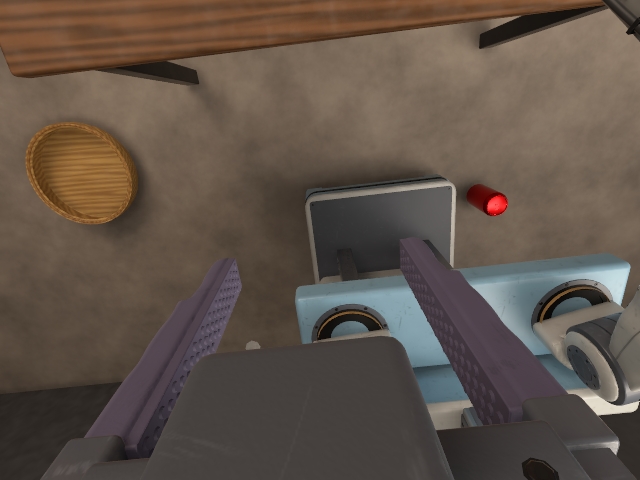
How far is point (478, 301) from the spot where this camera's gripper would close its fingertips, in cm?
8.0

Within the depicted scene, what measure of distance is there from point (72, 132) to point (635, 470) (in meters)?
2.369

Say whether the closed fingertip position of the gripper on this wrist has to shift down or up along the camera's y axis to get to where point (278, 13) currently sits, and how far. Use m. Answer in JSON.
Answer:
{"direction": "up", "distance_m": 0.370}

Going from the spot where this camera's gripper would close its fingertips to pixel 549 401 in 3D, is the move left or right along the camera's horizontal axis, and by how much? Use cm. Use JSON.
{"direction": "right", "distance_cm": 4.9}

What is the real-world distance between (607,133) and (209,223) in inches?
66.88

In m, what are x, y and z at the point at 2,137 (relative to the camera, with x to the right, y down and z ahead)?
(-1.261, -0.407, 1.328)

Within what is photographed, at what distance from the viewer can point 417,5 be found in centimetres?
52.7

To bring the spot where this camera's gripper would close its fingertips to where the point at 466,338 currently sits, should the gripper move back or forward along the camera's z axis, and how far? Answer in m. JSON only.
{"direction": "back", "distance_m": 0.075}

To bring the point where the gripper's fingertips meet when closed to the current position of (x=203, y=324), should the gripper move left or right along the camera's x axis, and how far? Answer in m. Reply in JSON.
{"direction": "left", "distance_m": 0.040}

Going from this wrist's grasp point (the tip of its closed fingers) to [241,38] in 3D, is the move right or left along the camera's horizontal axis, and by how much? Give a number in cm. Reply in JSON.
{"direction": "left", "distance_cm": 12.6}

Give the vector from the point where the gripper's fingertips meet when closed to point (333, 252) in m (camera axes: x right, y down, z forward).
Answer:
(0.053, 0.037, 1.126)

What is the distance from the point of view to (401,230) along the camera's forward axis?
4.150 ft

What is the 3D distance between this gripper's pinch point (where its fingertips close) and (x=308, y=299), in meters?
0.383

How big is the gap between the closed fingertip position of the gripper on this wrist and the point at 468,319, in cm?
8.3

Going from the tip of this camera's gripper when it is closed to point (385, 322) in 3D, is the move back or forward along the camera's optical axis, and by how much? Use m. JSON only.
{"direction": "forward", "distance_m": 0.387}

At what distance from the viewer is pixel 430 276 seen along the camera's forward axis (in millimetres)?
127

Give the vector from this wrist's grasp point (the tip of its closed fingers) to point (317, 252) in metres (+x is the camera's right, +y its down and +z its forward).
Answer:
(-0.009, 0.037, 1.125)

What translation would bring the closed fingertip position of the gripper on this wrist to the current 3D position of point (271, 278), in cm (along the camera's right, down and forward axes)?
(-22.9, 17.0, 141.3)

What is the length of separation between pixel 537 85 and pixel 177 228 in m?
1.579

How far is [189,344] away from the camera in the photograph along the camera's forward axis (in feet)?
0.346
